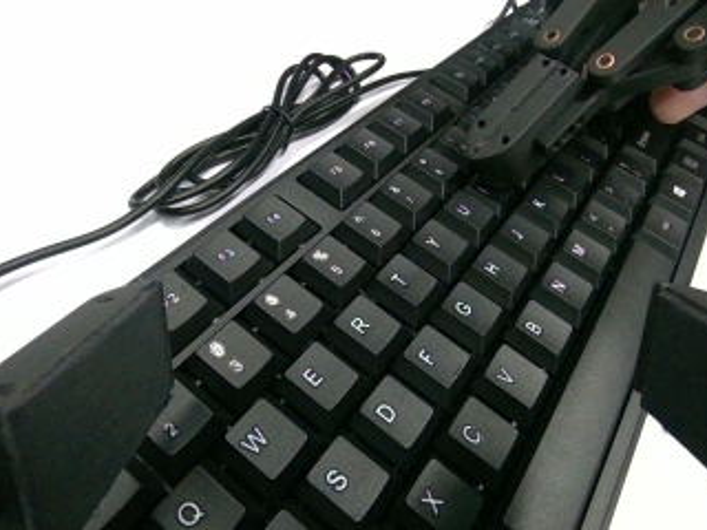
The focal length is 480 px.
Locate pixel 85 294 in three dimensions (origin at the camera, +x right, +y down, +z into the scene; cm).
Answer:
(-7.9, 0.9, 14.2)

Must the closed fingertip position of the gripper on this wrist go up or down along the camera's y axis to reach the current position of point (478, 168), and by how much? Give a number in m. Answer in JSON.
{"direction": "up", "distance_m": 0.040}

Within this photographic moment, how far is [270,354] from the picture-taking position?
0.116m

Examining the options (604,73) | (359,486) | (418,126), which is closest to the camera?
(359,486)

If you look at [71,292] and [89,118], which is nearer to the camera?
[71,292]

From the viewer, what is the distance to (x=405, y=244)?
0.150 metres

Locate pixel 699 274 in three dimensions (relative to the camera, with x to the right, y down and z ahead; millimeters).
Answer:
(134, 4, 182)

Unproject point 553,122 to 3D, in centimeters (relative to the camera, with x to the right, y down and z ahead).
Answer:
(6.4, -4.6, 15.2)

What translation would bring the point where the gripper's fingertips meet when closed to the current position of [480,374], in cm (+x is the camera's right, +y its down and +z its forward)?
(2.2, 2.1, 1.0)

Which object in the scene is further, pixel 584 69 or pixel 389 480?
pixel 584 69

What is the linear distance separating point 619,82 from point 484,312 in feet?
0.280

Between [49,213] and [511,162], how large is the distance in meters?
0.152

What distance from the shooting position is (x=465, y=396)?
0.122 metres

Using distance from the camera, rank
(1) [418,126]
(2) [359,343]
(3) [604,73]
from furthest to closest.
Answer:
1. (1) [418,126]
2. (3) [604,73]
3. (2) [359,343]

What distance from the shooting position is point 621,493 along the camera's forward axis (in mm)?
128

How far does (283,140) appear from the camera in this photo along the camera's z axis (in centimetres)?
18.5

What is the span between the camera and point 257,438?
10.5 centimetres

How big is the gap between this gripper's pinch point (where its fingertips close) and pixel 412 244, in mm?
36

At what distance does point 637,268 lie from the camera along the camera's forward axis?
6.16 inches

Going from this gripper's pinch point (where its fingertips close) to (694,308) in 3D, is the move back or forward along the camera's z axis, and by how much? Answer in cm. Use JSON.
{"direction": "back", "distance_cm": 4.1}

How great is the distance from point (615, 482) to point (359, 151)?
0.122m

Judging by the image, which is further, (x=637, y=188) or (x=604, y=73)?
(x=637, y=188)

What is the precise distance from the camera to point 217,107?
0.204 meters

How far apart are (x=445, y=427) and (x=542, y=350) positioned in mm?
37

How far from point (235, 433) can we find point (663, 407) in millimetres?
82

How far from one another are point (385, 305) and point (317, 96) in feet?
0.366

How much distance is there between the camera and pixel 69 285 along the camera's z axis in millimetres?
143
